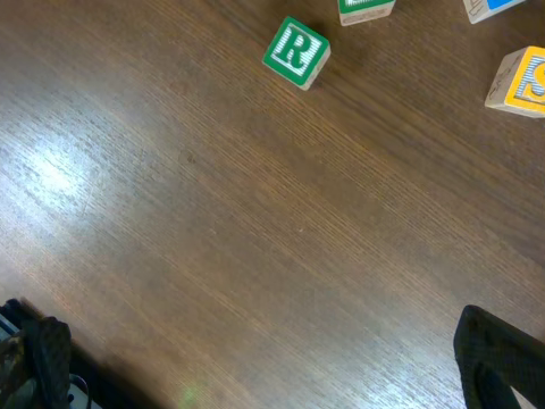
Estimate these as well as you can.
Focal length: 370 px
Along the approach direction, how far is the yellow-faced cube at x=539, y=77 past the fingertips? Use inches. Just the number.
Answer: 5.1
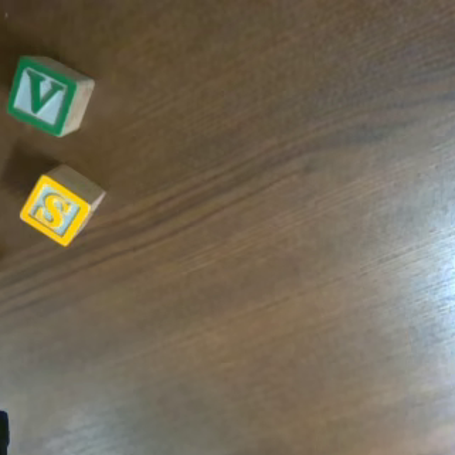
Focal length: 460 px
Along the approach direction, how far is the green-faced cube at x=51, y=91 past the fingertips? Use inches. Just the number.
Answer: 6.6
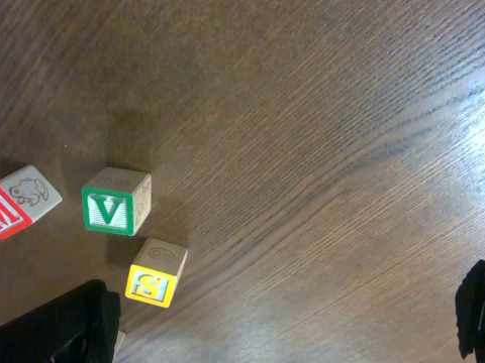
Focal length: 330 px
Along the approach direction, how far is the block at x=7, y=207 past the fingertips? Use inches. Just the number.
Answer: 3.8
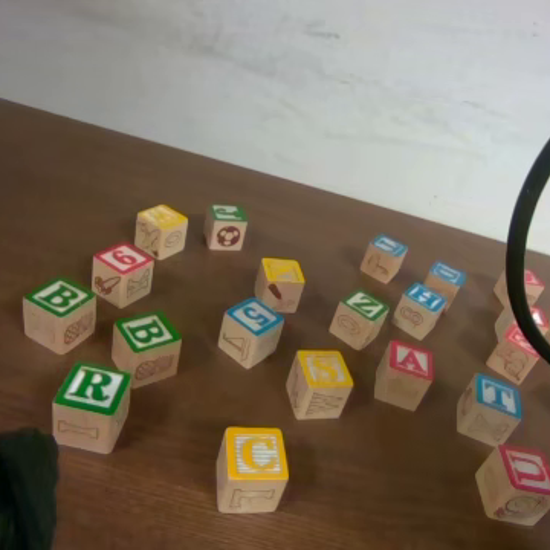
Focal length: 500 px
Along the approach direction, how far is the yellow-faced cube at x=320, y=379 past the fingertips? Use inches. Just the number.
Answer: 6.7
